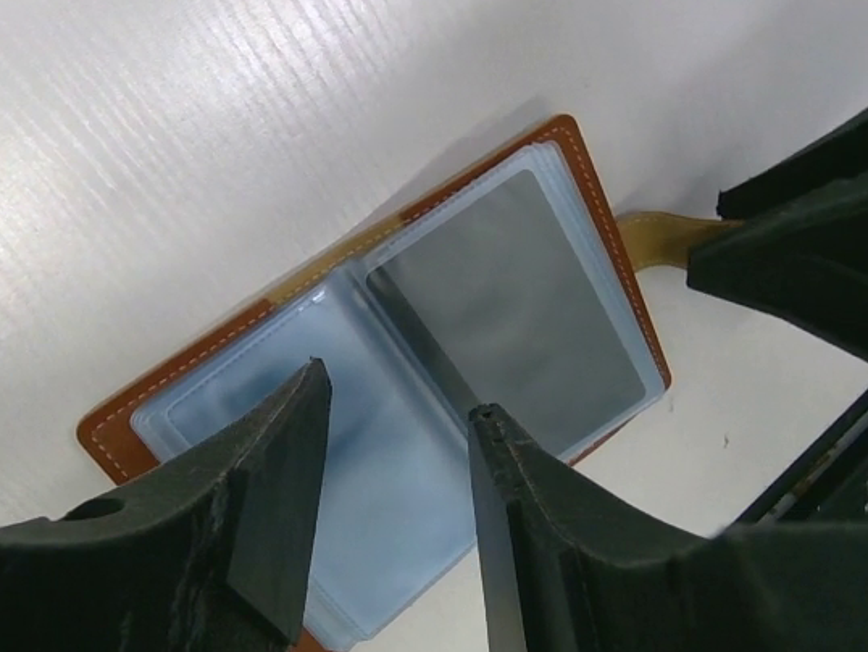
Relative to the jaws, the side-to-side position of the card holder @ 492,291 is 2.6 centimeters to the right.
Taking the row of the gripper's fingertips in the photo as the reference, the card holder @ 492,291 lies above it.
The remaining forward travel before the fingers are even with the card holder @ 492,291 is 4.2 centimeters.
